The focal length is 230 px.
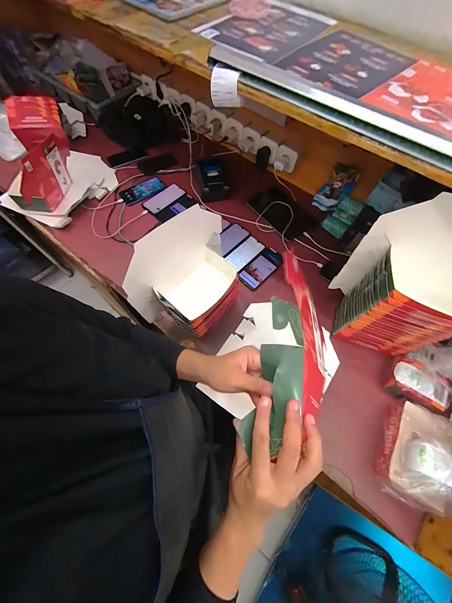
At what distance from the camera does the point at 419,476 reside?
0.43m

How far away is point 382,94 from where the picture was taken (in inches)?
17.00

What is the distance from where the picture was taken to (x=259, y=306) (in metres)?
0.69

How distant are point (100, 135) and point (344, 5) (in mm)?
1070

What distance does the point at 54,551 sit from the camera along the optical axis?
147 millimetres

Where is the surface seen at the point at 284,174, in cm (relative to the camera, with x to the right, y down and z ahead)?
(24.6, -53.3, 95.3)

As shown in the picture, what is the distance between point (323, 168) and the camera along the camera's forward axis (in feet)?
3.00

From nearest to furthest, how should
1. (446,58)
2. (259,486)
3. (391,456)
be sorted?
1. (259,486)
2. (391,456)
3. (446,58)

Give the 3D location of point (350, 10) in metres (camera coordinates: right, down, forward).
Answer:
(0.323, -0.755, 0.588)

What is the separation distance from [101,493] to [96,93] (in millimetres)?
1537

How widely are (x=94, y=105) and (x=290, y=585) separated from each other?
2.21 metres

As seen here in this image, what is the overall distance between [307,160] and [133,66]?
0.93m

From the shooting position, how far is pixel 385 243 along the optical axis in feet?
1.58

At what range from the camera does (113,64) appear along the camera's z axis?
1.10m

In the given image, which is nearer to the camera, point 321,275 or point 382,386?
point 382,386

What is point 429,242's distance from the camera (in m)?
0.46

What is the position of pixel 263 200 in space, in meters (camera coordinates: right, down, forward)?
(0.151, -0.412, 0.925)

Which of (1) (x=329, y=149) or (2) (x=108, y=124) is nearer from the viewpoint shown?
(1) (x=329, y=149)

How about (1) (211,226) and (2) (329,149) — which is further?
(2) (329,149)

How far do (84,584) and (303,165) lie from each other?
116.1 cm

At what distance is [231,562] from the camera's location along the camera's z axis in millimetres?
255

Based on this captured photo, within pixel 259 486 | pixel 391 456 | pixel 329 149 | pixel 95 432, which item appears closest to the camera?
pixel 95 432

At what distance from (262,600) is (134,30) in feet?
6.44
